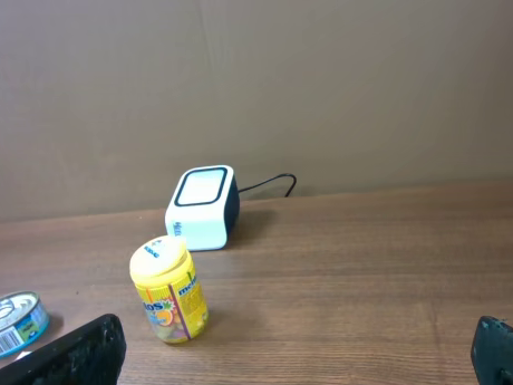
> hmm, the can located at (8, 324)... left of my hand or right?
left
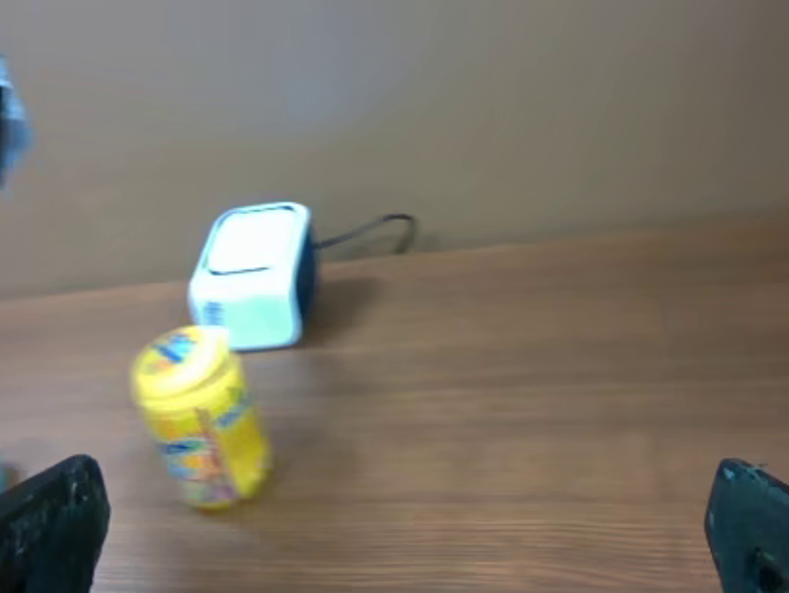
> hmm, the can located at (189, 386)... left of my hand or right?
left
